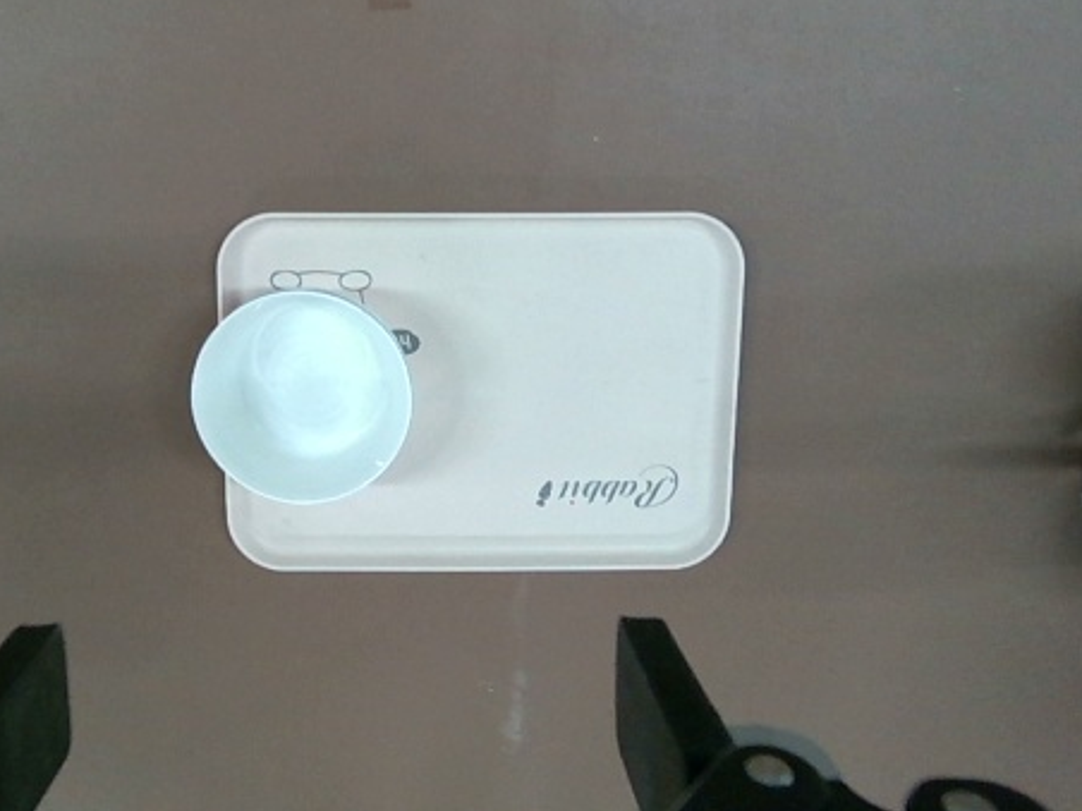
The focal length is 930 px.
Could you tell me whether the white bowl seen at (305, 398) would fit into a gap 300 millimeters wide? Yes.
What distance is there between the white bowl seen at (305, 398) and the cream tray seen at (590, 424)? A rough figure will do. About 172 millimeters.
